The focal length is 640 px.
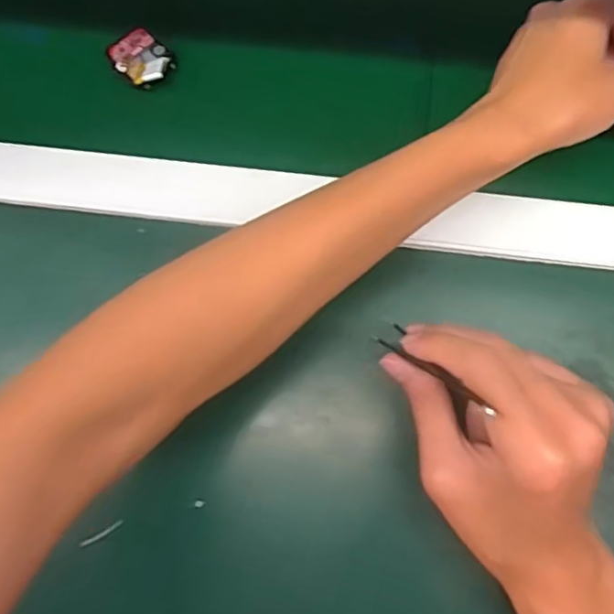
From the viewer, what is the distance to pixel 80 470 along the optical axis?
0.951 feet

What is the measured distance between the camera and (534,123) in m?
0.29

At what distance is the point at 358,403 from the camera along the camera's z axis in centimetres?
44.4

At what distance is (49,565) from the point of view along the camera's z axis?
410 mm

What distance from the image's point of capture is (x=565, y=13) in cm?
30.8

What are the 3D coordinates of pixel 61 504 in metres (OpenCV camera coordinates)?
(-0.091, 0.069, 0.288)

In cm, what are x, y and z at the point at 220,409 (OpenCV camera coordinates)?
(-4.9, 5.6, 44.2)

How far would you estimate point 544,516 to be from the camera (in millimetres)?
291

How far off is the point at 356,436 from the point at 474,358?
0.16 m

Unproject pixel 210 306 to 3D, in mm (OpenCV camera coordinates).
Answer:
(-39, -5, 292)

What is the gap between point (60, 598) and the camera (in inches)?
16.43

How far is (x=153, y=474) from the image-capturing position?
0.44 m

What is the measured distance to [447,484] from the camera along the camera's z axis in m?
0.32

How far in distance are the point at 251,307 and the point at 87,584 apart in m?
0.21
